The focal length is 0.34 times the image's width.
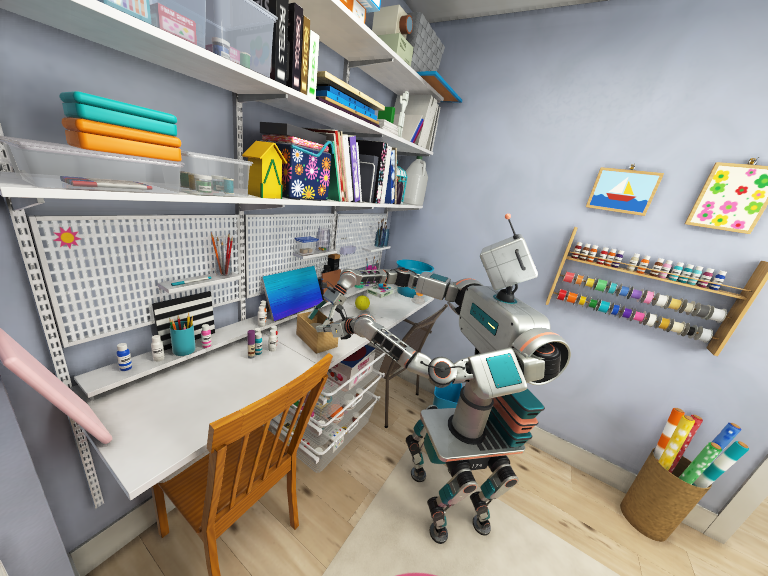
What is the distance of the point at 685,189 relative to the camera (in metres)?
1.480

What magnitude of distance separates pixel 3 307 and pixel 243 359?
669 millimetres

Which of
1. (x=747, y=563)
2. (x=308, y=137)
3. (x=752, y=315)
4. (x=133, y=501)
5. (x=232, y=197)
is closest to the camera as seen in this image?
(x=232, y=197)

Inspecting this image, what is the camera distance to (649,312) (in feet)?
5.327

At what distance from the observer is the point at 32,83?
2.361 feet

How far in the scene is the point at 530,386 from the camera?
6.926 ft

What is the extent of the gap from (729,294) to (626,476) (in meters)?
1.310

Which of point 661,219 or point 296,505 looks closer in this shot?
point 296,505

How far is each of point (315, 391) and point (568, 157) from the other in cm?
189.8

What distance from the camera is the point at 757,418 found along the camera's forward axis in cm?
152.4

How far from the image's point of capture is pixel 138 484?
2.321 ft

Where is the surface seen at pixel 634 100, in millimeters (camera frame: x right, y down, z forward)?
(1319, -987, 1506)

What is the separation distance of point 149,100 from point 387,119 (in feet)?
3.632

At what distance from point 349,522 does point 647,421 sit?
188.8 cm

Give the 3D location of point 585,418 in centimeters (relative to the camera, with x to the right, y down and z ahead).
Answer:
(138.3, 89.6, 196.4)

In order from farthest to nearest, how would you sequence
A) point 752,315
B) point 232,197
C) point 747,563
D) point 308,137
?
point 747,563 → point 752,315 → point 308,137 → point 232,197

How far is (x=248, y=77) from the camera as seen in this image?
86.2 cm

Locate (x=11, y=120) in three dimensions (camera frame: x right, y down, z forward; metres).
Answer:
(-0.925, -0.416, 0.710)

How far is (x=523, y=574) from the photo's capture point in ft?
4.631

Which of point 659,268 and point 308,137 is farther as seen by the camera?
point 659,268

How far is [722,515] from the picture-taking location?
5.503 ft

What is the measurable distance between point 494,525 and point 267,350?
1584 millimetres
